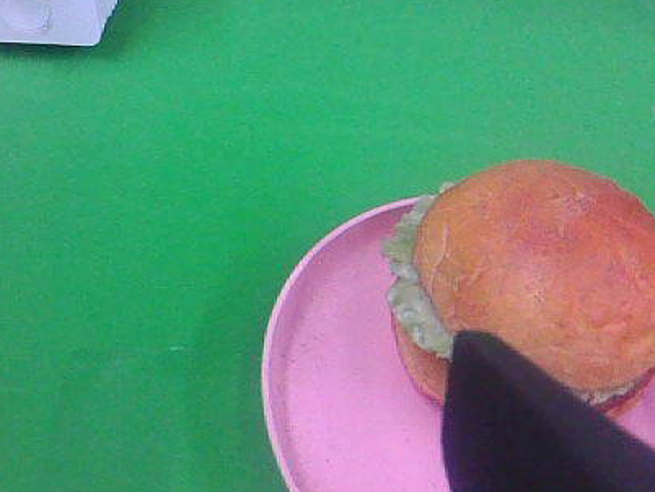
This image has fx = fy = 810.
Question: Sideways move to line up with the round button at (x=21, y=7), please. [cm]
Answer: left 11.3 cm

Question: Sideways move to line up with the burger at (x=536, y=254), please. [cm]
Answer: right 12.1 cm

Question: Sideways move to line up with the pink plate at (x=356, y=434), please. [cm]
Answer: right 6.4 cm

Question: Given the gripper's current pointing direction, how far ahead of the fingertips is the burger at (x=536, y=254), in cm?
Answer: 16.9 cm

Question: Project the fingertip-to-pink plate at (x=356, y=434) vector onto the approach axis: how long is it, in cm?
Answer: 19.3 cm

